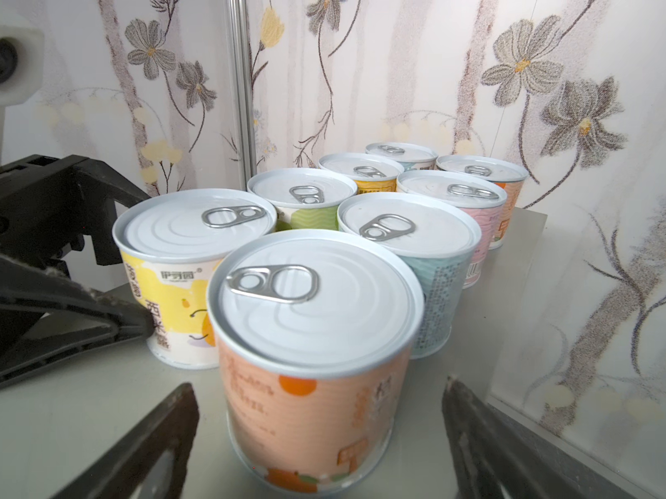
Point <165, 220> or the orange-labelled tin at <311, 319>, farther from camera?
Point <165, 220>
From the camera, how far is point <101, 384>?
12.9 cm
distance from the orange-labelled tin at <311, 319> to point <280, 382>?
2.1 cm
distance point <110, 399> and point <373, 443>
11.6 cm
depth of point <110, 399>
12.4 cm
